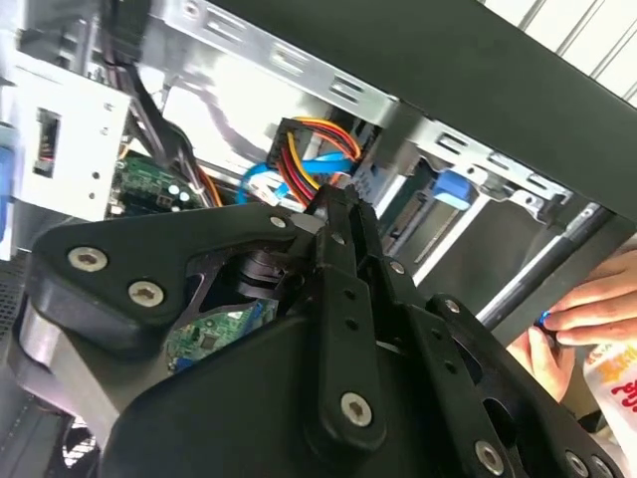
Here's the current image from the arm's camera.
### Which is nearest the camera out of the spot at pixel (514, 190) and the spot at pixel (514, 55)?
The spot at pixel (514, 55) is in front.

### How much farther than the spot at pixel (300, 426) is the spot at pixel (479, 276) from the camera?
17.2 centimeters.

### Which object lies further away from the lens, the spot at pixel (623, 313) or the spot at pixel (80, 191)?
The spot at pixel (623, 313) is deeper.

